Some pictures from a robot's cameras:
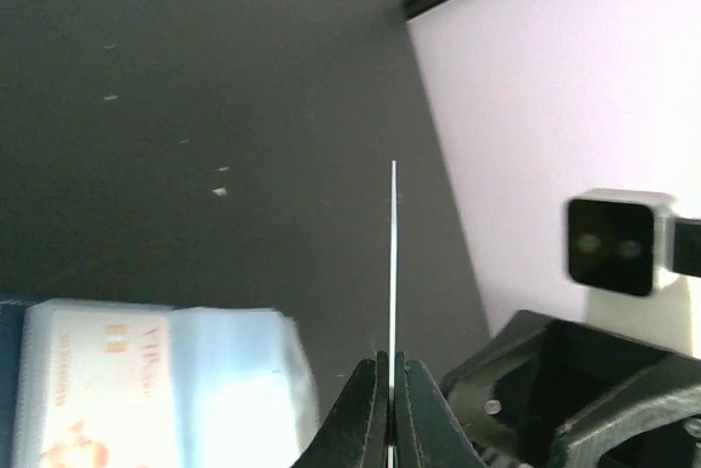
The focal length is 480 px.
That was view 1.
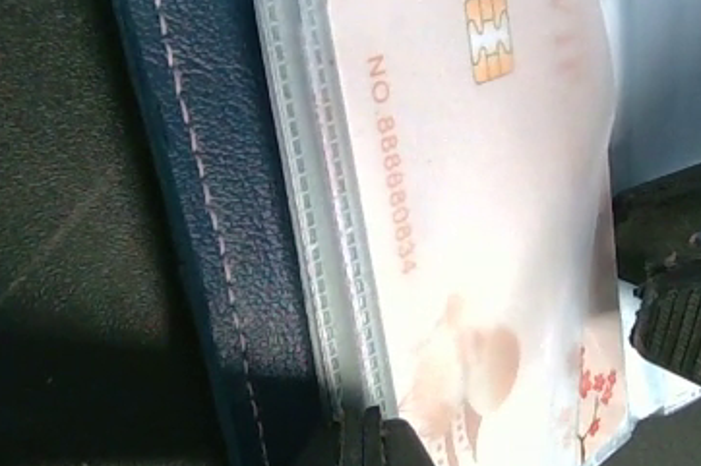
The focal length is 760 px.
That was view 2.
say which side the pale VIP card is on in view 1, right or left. left
